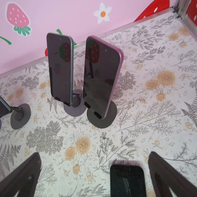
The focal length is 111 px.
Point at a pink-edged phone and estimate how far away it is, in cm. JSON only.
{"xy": [101, 75], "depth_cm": 18.7}
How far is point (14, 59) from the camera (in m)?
0.490
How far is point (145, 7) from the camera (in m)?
0.401
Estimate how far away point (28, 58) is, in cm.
49.4
